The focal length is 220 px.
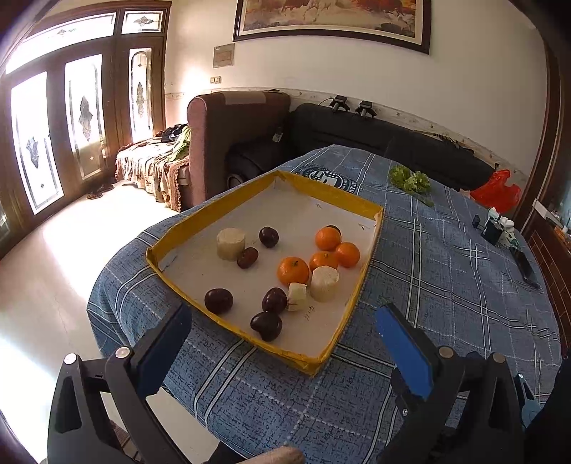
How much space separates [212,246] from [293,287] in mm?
133

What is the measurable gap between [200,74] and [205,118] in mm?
1658

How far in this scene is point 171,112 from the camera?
8.183 feet

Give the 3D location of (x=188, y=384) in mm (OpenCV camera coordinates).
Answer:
(-85, 128, 151)

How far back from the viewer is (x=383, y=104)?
137.6cm

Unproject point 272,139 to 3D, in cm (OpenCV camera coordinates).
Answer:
(-9.1, -77.4, 156.9)

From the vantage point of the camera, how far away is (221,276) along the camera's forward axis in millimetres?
254

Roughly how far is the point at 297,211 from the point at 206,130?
1.103 meters

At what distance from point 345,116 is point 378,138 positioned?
0.304m

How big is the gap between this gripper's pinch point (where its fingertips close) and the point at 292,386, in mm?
98

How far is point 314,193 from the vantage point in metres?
0.417

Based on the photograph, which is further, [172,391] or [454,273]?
[454,273]

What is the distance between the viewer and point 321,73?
4.789 feet

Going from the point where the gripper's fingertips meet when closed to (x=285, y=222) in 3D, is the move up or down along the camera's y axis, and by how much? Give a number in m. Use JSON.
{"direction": "up", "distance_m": 0.063}

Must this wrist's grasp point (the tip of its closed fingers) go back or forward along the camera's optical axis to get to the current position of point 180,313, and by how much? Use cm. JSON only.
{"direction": "back", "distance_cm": 4.1}

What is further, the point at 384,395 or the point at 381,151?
the point at 381,151

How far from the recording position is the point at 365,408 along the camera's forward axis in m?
0.145

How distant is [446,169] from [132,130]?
3517mm

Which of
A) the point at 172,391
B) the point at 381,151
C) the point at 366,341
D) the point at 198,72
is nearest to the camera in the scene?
the point at 172,391

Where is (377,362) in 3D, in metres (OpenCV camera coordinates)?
(0.095, 0.126, 0.186)

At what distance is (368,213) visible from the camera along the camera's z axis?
14.96 inches

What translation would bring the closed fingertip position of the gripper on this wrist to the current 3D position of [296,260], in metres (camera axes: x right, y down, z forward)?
(0.014, -0.012, 0.120)

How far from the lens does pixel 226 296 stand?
211 millimetres

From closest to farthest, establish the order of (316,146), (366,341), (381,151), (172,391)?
1. (172,391)
2. (366,341)
3. (381,151)
4. (316,146)

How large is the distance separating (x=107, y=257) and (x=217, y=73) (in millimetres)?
2194

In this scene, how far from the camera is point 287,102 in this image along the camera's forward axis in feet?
5.506

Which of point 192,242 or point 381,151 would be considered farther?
point 381,151
